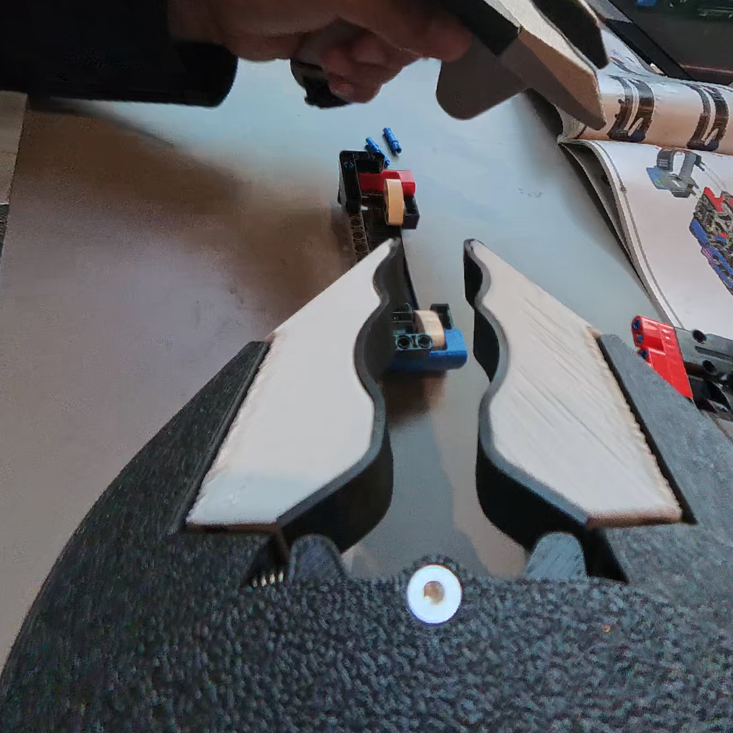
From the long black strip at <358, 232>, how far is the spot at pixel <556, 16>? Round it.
I'd say 6 inches.

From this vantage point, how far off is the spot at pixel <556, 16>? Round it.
Maybe 8 inches.

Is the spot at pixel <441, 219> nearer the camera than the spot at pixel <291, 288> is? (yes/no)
no

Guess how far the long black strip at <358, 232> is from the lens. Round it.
Roughly 8 inches from the viewpoint.

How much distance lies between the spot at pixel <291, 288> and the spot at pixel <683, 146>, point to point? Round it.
The distance is about 14 inches.

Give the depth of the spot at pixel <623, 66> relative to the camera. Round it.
Roughly 17 inches.

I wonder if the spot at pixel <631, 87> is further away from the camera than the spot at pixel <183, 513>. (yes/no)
yes

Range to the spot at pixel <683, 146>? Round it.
That's 13 inches.

